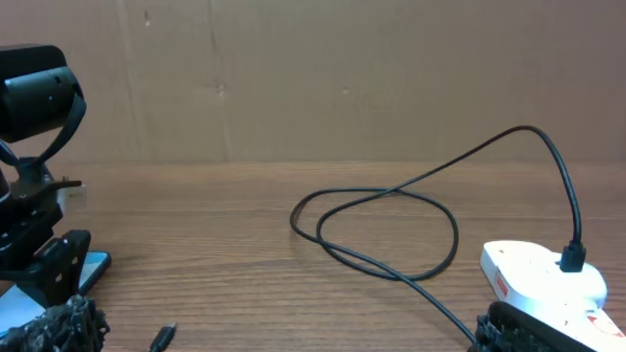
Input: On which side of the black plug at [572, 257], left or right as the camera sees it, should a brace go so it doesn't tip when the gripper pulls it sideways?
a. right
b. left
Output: b. left
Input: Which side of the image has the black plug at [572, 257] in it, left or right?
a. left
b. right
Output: b. right
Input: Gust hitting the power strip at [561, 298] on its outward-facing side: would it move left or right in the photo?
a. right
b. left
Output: b. left
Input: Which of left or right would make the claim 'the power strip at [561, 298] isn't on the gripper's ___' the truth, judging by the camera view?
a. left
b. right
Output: a. left
